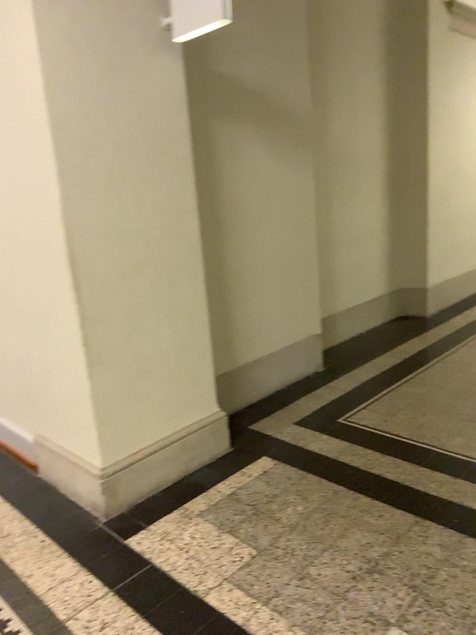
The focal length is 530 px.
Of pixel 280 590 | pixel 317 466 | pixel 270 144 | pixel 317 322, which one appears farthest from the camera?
pixel 317 322

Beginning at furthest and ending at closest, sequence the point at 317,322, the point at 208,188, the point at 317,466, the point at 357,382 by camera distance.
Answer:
1. the point at 317,322
2. the point at 357,382
3. the point at 208,188
4. the point at 317,466

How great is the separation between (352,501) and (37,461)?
1774 mm

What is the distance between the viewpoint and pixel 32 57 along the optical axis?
6.88 feet

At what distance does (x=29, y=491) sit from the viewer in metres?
2.81

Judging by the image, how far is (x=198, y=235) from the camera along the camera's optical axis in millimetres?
2934

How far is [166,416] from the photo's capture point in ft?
9.10

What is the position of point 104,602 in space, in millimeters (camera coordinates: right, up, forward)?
(-507, -1079, 1984)

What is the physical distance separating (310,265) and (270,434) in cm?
138

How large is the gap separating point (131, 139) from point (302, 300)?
198 cm

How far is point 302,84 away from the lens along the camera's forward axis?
3754 millimetres

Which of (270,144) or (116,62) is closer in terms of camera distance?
(116,62)

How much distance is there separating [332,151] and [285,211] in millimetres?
1124

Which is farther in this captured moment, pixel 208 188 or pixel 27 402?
pixel 208 188

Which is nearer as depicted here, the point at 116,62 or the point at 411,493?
the point at 116,62

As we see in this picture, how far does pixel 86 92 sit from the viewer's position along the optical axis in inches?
88.4

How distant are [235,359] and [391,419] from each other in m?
1.07

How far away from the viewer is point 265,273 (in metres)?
3.70

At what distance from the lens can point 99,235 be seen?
2.37 meters

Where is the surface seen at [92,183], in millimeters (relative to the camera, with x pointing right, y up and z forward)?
(-645, 578, 2312)

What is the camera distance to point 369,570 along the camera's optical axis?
6.69 ft

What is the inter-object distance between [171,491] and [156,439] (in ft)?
0.89

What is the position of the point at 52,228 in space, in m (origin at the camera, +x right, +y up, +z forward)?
(-0.81, 0.38, 2.29)
